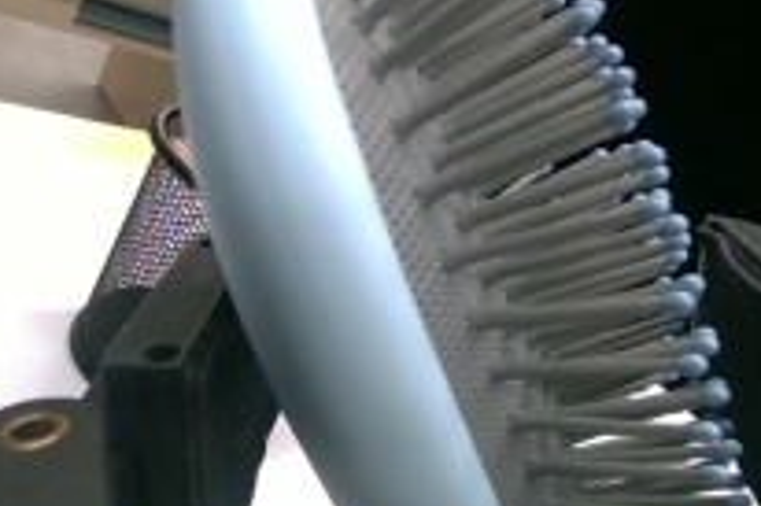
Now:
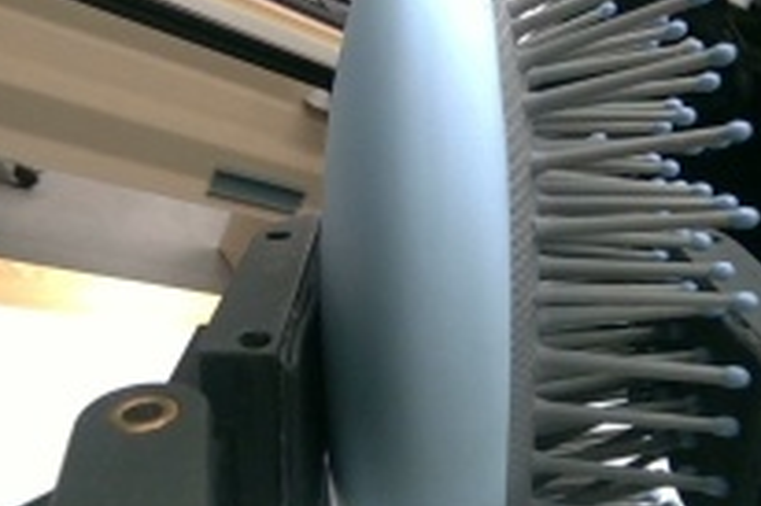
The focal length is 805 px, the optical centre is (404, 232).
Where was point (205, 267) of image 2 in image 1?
[81, 105]
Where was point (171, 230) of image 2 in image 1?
[44, 64]
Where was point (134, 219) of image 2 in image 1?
[1, 49]
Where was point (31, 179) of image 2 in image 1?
out of view
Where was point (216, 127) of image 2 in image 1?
out of view
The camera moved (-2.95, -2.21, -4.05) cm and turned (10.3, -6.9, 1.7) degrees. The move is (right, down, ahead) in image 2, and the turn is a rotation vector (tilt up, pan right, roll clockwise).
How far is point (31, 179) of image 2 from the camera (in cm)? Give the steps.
In image 1: out of view, so can't triangulate
Estimated depth ~ 213.9 cm
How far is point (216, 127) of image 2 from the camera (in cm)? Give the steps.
In image 1: out of view, so can't triangulate
Estimated depth ~ 155.9 cm
